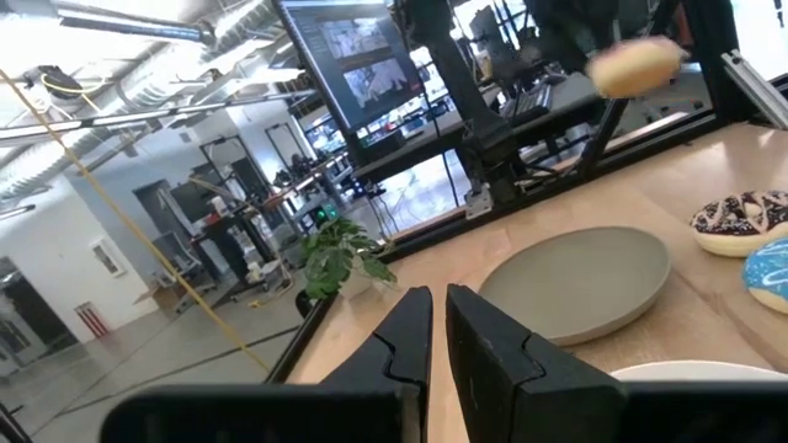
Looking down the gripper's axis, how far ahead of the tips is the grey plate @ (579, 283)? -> Approx. 28.2 centimetres
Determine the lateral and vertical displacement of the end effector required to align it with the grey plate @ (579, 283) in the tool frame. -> Right by 18.3 centimetres / down by 14.8 centimetres
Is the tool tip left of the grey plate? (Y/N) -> Y
